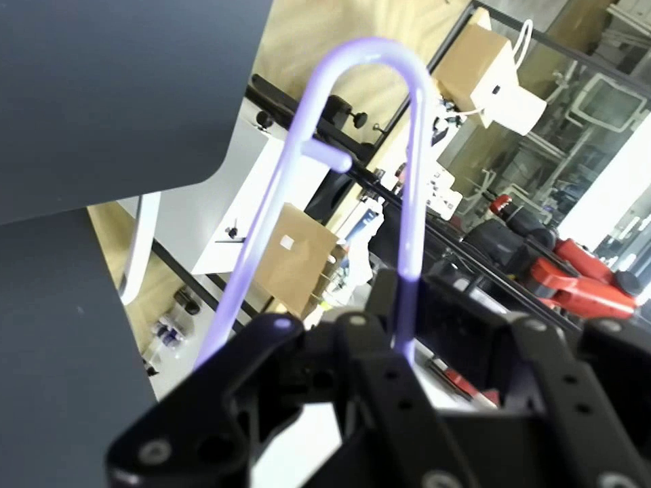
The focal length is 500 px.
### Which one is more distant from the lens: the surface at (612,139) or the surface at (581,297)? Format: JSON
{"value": "surface at (612,139)"}

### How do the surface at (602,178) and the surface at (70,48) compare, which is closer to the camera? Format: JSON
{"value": "surface at (70,48)"}

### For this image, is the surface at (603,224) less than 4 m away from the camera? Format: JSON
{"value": true}

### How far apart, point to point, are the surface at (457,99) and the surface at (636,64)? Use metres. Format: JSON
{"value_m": 4.17}

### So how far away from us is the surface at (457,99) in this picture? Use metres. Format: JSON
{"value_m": 1.69}

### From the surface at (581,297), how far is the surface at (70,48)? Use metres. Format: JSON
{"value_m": 2.02}

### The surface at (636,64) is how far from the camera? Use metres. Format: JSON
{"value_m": 4.78}

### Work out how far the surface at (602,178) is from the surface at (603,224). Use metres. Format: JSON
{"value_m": 0.24}

